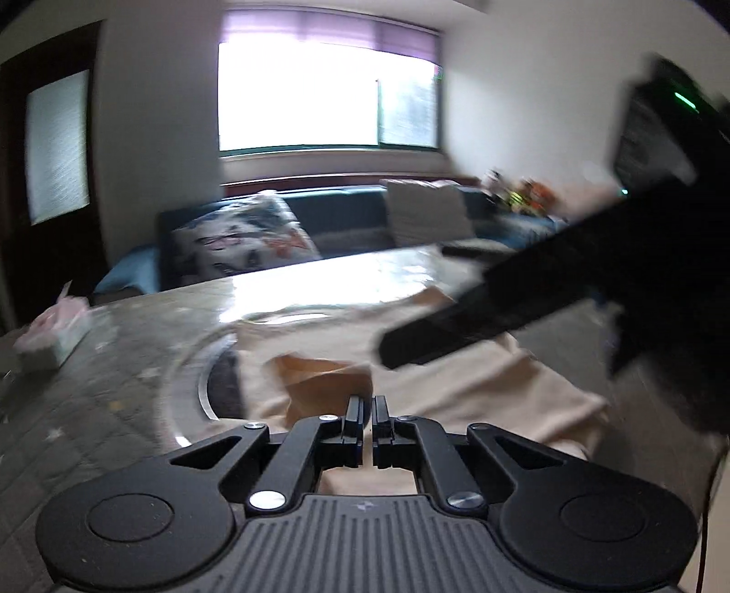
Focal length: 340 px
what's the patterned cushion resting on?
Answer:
It's on the blue sofa under the window.
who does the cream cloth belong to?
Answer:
Can't tell, nothing in the photo shows who owns it.
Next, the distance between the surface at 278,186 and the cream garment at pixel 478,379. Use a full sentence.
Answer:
The actual distance between the surface at 278,186 and the cream garment at pixel 478,379 is close to 219.0cm.
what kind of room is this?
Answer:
Looks like a living room, with a sofa, a big window and pale walls.
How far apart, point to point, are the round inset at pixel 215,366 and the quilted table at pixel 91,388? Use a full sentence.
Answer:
From the round inset at pixel 215,366 to the quilted table at pixel 91,388 it is 15.5cm.
